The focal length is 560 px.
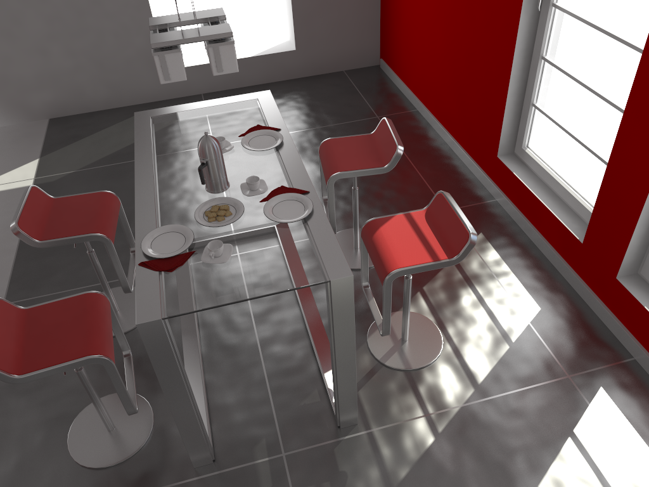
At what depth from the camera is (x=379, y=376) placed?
295 centimetres

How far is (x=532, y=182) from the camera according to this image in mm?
3698

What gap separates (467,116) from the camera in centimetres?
428

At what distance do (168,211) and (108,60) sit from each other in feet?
11.4

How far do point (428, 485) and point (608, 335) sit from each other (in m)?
1.36

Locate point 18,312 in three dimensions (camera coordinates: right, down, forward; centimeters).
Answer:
(-130, 30, 239)

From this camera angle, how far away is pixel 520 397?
2810mm

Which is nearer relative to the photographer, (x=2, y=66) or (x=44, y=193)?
(x=44, y=193)

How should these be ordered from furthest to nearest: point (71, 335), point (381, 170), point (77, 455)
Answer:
point (381, 170) > point (77, 455) > point (71, 335)

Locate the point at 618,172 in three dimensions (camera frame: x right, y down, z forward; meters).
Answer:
(1.47, -0.36, 2.81)

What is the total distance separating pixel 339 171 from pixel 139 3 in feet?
10.3

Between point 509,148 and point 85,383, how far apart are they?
3052mm

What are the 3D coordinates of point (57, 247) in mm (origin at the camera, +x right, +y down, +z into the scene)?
(-1865, 29, 3932)

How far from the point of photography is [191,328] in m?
3.23

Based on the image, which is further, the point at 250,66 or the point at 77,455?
the point at 250,66

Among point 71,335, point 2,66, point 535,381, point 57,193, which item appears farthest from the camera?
point 2,66

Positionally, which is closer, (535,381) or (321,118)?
(535,381)

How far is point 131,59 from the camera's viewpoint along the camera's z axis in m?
5.33

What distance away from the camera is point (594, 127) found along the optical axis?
10.2 feet

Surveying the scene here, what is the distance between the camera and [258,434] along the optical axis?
2.73m

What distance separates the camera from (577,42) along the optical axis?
10.1ft

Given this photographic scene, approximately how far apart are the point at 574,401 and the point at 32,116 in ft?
17.2

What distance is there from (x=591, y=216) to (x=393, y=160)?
1.13 metres
